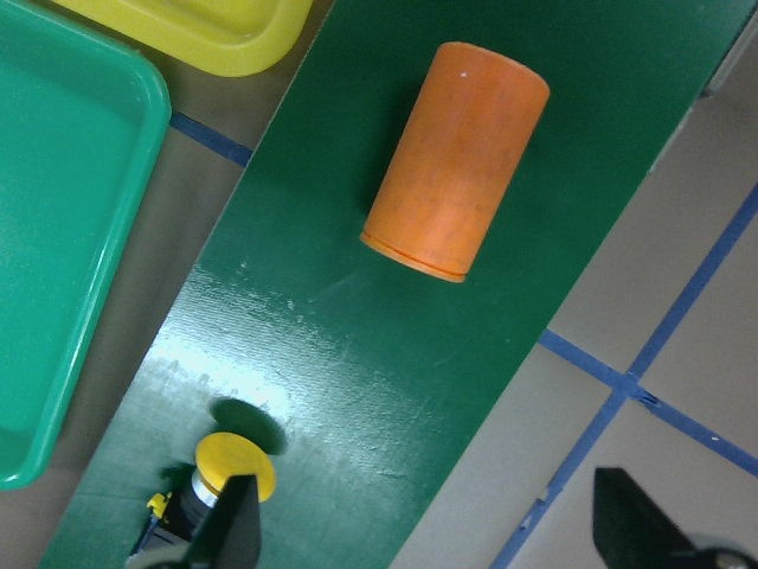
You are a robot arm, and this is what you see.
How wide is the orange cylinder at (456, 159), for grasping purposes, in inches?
Around 1.8 in across.
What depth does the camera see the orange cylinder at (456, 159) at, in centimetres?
Roughly 20.2 cm from the viewpoint.
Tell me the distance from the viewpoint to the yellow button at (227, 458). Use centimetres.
25.0 cm, roughly.
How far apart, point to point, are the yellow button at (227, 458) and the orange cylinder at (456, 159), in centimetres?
Around 16.5 cm.
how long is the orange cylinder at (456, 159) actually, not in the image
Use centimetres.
I'd put the orange cylinder at (456, 159) at 8.2 cm.
